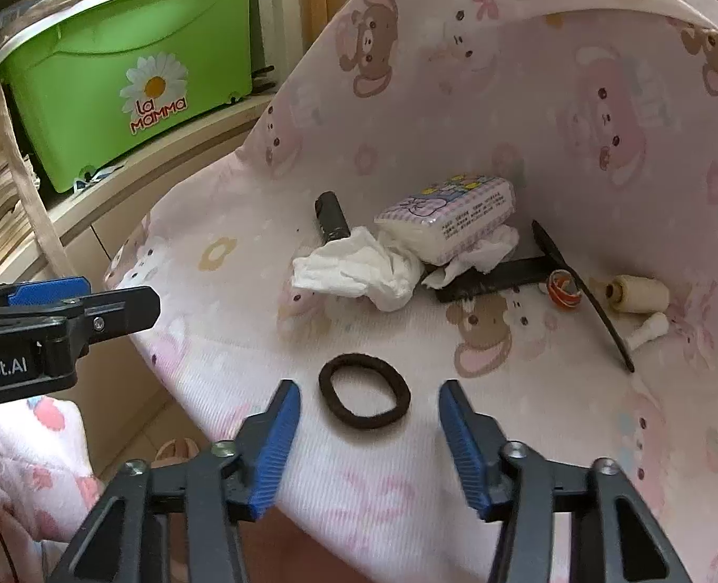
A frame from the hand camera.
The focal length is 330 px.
Q1. Find a crumpled white tissue. Give the pixel, then the depth in inches.
A1. (354, 270), 6 inches

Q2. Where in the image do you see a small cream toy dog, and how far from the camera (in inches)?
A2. Not in frame.

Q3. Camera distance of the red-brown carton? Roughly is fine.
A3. Red-brown carton not visible.

Q4. How far is the spot at (626, 388) from where the picture was taken? Roughly is fine.
A4. Approx. 5 inches.

Q5. Find a small striped ball. Give the pixel, then the depth in inches.
A5. (562, 288), 6 inches

Q6. Give a pixel on a black cylinder, and its distance along the optical axis in inches.
A6. (330, 217), 8 inches

Q7. Of the spot at (428, 228) and the spot at (524, 245), is the latter farther from the camera? True or false?
A7. True.

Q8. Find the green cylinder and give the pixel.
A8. Not in the image.

